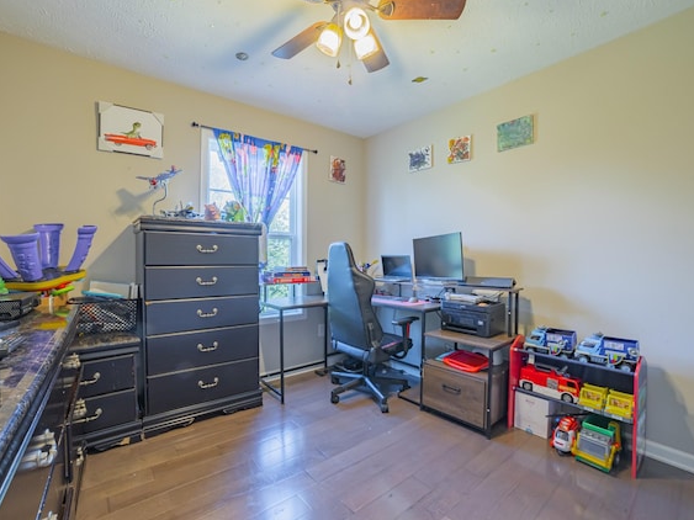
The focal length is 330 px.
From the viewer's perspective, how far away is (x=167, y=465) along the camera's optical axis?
5.92 feet

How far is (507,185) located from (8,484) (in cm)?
300

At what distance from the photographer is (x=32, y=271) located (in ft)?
5.31

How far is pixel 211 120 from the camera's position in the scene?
2.76 m

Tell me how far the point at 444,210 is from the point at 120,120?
2.71 meters

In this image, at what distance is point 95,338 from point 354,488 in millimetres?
1747

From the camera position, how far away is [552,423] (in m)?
2.19

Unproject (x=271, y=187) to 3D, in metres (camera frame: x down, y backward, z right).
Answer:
(-0.67, -3.06, -0.71)

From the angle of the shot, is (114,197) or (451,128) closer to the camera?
(114,197)

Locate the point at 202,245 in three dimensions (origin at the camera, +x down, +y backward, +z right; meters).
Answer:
(-0.10, -2.25, -1.00)

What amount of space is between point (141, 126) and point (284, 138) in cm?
122

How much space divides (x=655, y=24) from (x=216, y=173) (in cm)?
312

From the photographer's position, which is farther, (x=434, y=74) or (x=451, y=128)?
(x=451, y=128)

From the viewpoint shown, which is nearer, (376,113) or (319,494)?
(319,494)

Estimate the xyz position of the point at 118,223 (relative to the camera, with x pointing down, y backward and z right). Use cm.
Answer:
(-27, -235, -167)

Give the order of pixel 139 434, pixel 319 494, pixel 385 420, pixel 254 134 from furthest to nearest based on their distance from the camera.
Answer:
pixel 254 134, pixel 385 420, pixel 139 434, pixel 319 494

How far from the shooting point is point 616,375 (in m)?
2.17

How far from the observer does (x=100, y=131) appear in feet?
7.43

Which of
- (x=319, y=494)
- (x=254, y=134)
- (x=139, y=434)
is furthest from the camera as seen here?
(x=254, y=134)

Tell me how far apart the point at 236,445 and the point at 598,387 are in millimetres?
2220

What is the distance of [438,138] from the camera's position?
315 centimetres

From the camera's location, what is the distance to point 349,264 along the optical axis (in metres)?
2.46

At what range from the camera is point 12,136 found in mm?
1992
